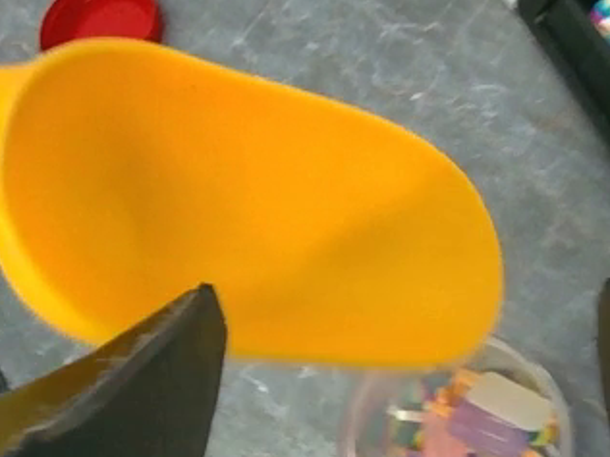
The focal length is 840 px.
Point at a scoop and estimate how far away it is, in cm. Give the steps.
Position in the image: (151, 174)
Edge pixels: (28, 303), (64, 46)
Size in pixels = √((64 − 28)² + (303 − 46)²) = 260 px
Real size ≈ 4.5 cm
Depth = focal length × real size ÷ size in pixels = 840 × 4.5 ÷ 260 = 14.5 cm
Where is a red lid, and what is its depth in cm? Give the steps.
Position in the image: (105, 6)
Edge pixels: (47, 12), (156, 4)
Size in pixels = √((156 − 47)² + (12 − 4)²) = 109 px
Real size ≈ 6.0 cm
Depth = focal length × real size ÷ size in pixels = 840 × 6.0 ÷ 109 = 46.2 cm
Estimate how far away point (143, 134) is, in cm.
15.8
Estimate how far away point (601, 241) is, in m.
0.354
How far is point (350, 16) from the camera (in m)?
0.417
